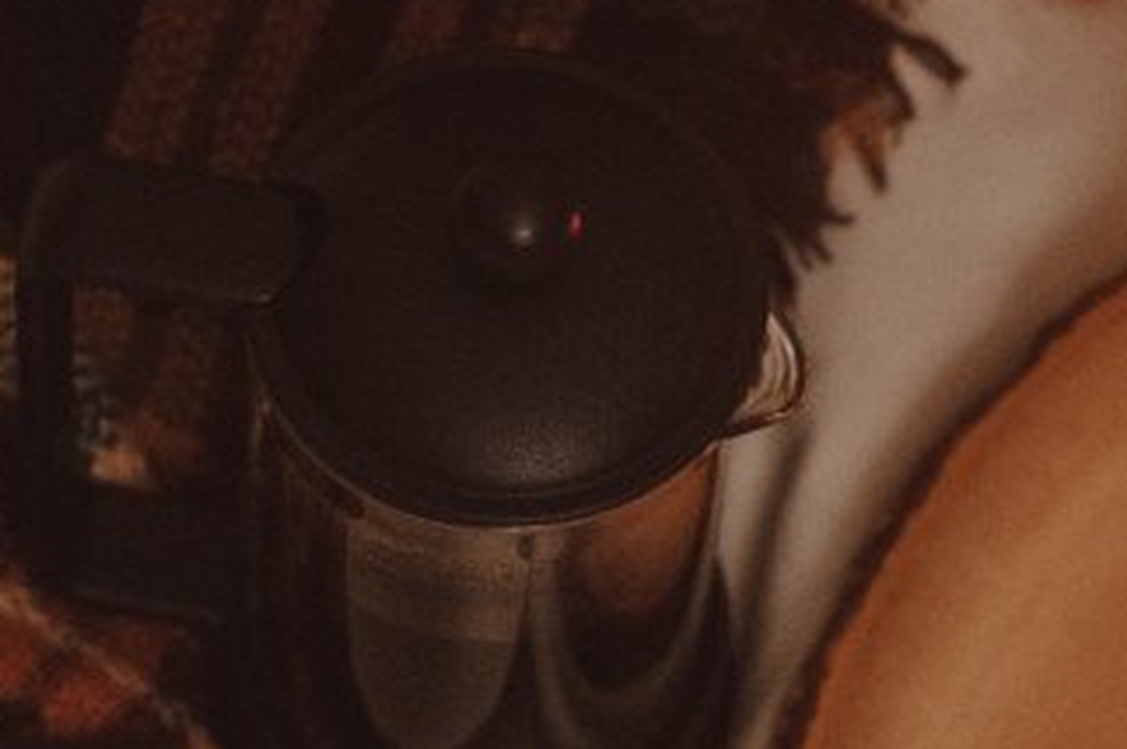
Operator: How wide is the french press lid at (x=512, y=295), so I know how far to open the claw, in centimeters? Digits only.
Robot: 6.4
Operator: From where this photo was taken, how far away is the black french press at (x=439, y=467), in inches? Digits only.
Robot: 28.4
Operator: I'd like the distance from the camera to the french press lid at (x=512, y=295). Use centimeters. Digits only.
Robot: 72.2
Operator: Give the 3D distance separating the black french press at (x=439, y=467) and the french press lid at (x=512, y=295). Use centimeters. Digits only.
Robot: 2.4
